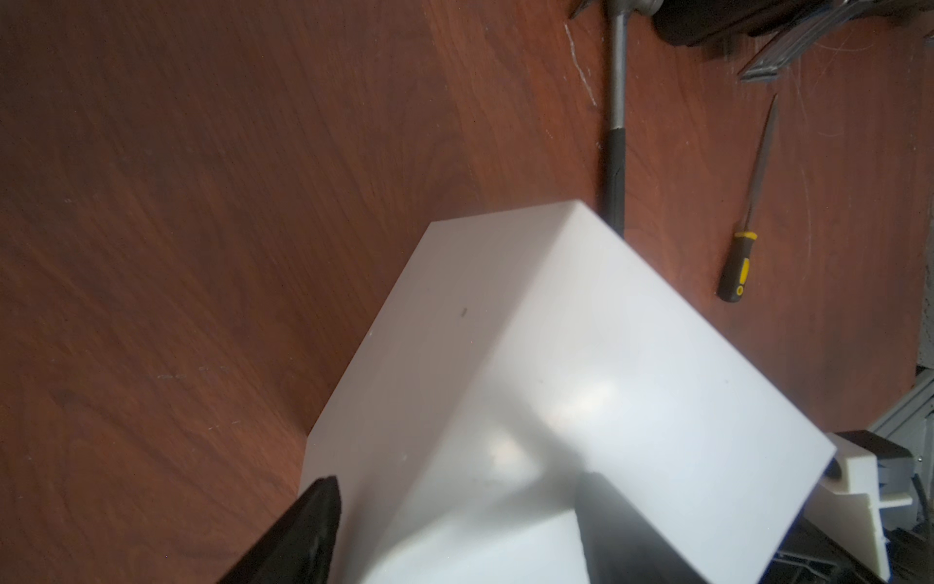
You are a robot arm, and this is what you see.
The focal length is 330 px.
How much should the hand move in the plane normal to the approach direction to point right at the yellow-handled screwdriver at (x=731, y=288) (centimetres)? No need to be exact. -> It's 25 cm right and 4 cm down in the gripper's frame.
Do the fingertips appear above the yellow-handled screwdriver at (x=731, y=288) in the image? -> No.
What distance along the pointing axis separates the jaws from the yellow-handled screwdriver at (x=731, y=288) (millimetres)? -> 213 mm or so.
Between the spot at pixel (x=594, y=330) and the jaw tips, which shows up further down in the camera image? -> The jaw tips are further down in the camera image.
